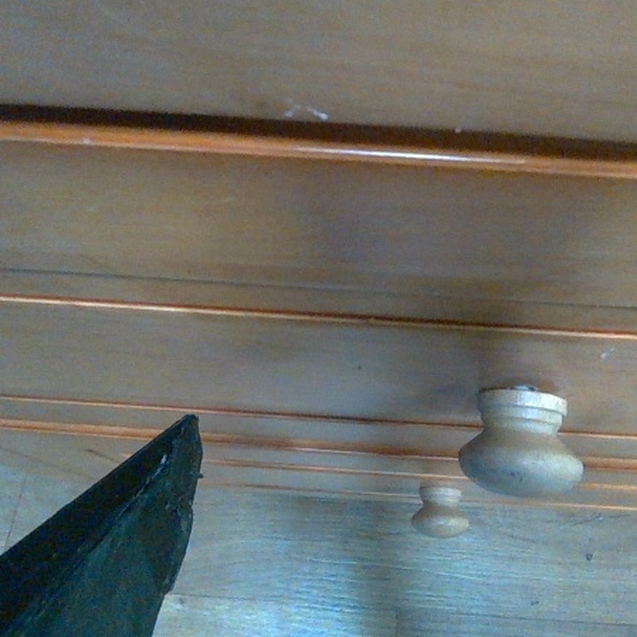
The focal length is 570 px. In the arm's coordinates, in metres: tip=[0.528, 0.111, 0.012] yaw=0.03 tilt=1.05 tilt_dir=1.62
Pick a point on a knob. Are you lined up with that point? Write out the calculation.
Knob: pixel (519, 458)
Going straight down, the gripper lands at: (395, 579)
Offset right in the picture ≈ 0.018 m
Offset up in the picture ≈ -0.004 m
Picture right, in the arm's axes = (cos(yaw), sin(yaw)) = (cos(0.03), sin(0.03)) = (1.000, 0.030)
Picture up, in the arm's axes = (-sin(yaw), cos(yaw)) = (-0.030, 1.000)
Move = offset right × picture right + offset up × picture up = 0.018 × (1.000, 0.030) + (-0.004) × (-0.030, 1.000) = (0.018, -0.003) m
Goal = tip + move = (0.528, 0.111) + (0.018, -0.003) = (0.546, 0.108) m
Length of the move = √(0.018² + (-0.003)²) = 0.018 m
Lined up (within 0.02 m)? 0.018 < 0.02, so yes
